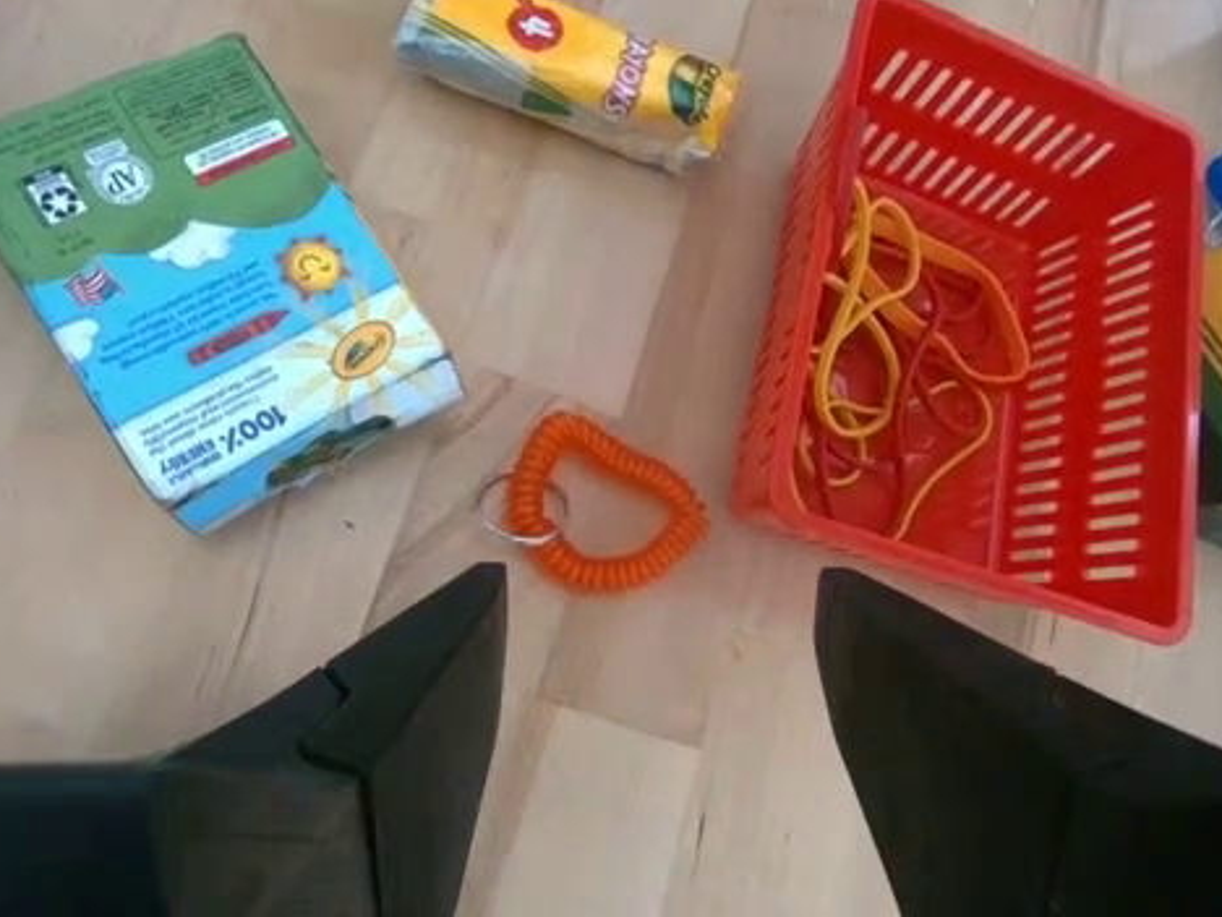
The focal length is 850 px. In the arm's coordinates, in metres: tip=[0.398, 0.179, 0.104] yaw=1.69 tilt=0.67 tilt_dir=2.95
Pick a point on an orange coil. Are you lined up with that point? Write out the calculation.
Orange coil: at (607, 500)
Where the gripper would land if lowered vertically: (528, 643)
Gap right in the picture ~ 0.021 m
Gap up in the picture ~ 0.038 m
Picture right, in the arm's axes = (cos(yaw), sin(yaw)) = (cos(1.69), sin(1.69)) = (-0.119, 0.993)
Picture up, in the arm's axes = (-sin(yaw), cos(yaw)) = (-0.993, -0.119)
Move = gap right * picture right + gap up * picture up = 0.021 * (-0.119, 0.993) + 0.038 * (-0.993, -0.119) = (-0.040, 0.016) m
Target = tip + move = (0.398, 0.179) + (-0.040, 0.016) = (0.358, 0.195) m
Length of the move = sqrt((-0.040)**2 + 0.016**2) = 0.043 m
Lined up (within 0.02 m)? 0.043 >= 0.02, so no
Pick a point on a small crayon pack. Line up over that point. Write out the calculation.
Small crayon pack: at (565, 71)
Where the gripper would land if lowered vertically: (528, 643)
Gap right in the picture ~ 0.002 m
Gap up in the picture ~ 0.151 m
Picture right, in the arm's axes = (cos(yaw), sin(yaw)) = (cos(1.69), sin(1.69)) = (-0.119, 0.993)
Picture up, in the arm's axes = (-sin(yaw), cos(yaw)) = (-0.993, -0.119)
Move = gap right * picture right + gap up * picture up = 0.002 * (-0.119, 0.993) + 0.151 * (-0.993, -0.119) = (-0.150, -0.016) m
Target = tip + move = (0.398, 0.179) + (-0.150, -0.016) = (0.248, 0.163) m
Length of the move = sqrt((-0.150)**2 + (-0.016)**2) = 0.151 m
Lined up before moving (within 0.02 m)? 0.151 >= 0.02, so no
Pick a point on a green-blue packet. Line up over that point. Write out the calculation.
Green-blue packet: at (231, 265)
Where the gripper would land if lowered vertically: (528, 643)
Gap right in the picture ~ -0.076 m
Gap up in the picture ~ 0.081 m
Picture right, in the arm's axes = (cos(yaw), sin(yaw)) = (cos(1.69), sin(1.69)) = (-0.119, 0.993)
Picture up, in the arm's axes = (-sin(yaw), cos(yaw)) = (-0.993, -0.119)
Move = gap right * picture right + gap up * picture up = -0.076 * (-0.119, 0.993) + 0.081 * (-0.993, -0.119) = (-0.071, -0.085) m
Target = tip + move = (0.398, 0.179) + (-0.071, -0.085) = (0.327, 0.094) m
Length of the move = sqrt((-0.071)**2 + (-0.085)**2) = 0.111 m
Lined up before moving (within 0.02 m)? 0.111 >= 0.02, so no
